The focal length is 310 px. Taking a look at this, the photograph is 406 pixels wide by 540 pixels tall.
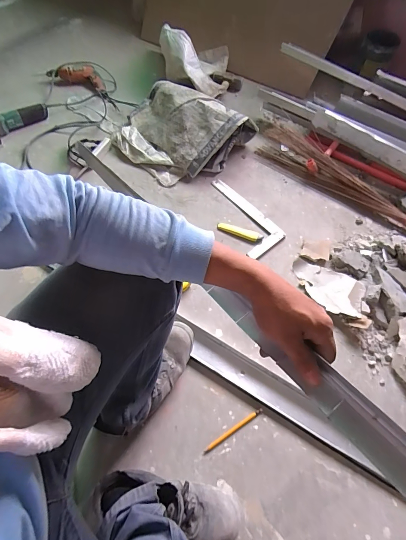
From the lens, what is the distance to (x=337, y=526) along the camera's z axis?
65.1 centimetres

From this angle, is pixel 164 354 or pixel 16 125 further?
pixel 16 125

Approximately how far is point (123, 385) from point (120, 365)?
165mm

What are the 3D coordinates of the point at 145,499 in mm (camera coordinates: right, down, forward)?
(-98, 399, 558)

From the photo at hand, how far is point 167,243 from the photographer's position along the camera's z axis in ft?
1.168

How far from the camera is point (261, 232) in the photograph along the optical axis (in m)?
1.034

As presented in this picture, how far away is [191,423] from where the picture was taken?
748 millimetres

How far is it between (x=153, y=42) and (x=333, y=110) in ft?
3.594

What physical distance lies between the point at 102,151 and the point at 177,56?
21.42 inches

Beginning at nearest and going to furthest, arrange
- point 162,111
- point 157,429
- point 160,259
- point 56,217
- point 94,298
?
point 56,217, point 160,259, point 94,298, point 157,429, point 162,111

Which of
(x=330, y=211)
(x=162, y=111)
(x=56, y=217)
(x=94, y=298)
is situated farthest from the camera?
(x=162, y=111)

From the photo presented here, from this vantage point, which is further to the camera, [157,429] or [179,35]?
[179,35]

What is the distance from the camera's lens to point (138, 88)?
1.583m

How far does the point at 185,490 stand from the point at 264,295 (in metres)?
0.490

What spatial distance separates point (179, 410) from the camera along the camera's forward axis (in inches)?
30.00

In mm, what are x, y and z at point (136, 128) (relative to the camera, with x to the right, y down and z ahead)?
(-268, -577, 1240)

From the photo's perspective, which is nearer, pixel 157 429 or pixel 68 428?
pixel 68 428

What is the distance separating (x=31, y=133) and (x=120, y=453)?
1.208 meters

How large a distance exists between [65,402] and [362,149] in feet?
4.079

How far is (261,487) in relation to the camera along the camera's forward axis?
0.687 metres

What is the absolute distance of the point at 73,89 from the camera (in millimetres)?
1421

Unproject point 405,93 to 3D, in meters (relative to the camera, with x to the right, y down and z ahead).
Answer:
(0.863, -0.751, 1.253)

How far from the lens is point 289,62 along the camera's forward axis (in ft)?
4.581
